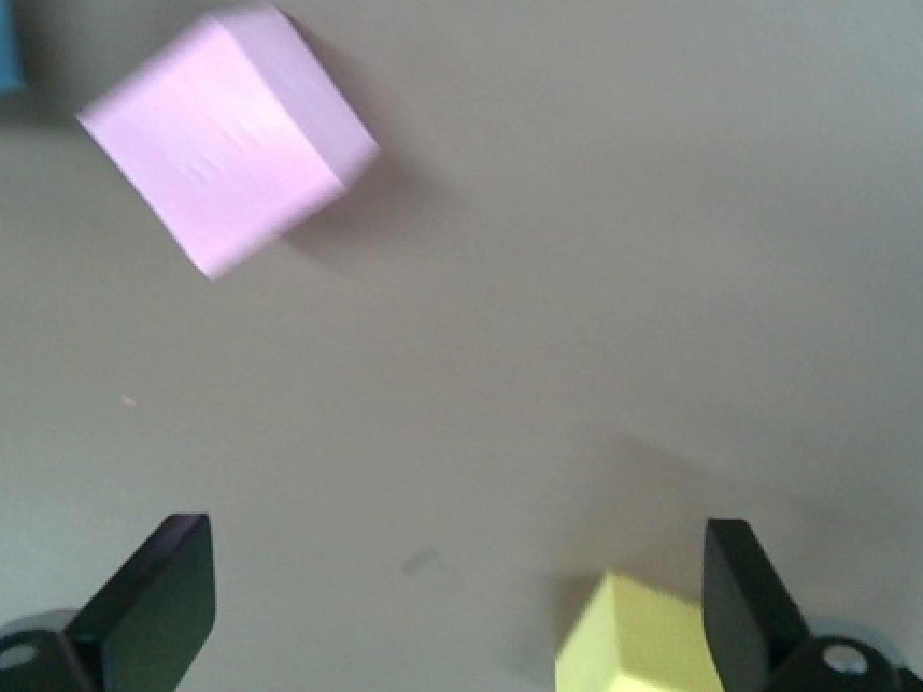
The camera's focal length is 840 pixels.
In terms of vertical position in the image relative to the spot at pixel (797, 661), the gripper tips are further up.
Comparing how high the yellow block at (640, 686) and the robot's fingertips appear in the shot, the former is lower.
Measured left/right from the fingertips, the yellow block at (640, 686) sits 0.063 m right.
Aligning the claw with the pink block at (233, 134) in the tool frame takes 0.080 m left and 0.090 m up.
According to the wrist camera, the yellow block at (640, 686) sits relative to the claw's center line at 0.130 m down.
